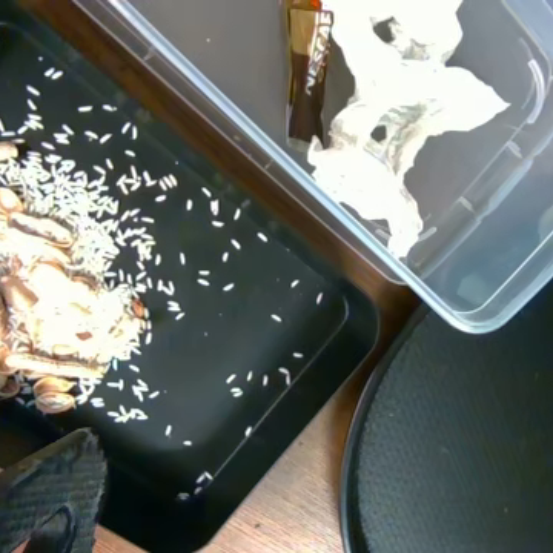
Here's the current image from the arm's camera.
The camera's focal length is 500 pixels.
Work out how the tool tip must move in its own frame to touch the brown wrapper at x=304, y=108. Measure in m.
Left by 0.024 meters, up by 0.038 meters, forward by 0.194 meters.
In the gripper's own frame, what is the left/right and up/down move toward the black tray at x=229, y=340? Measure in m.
Left by 0.075 meters, down by 0.095 meters.
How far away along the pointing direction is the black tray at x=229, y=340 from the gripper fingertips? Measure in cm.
18.5 centimeters.
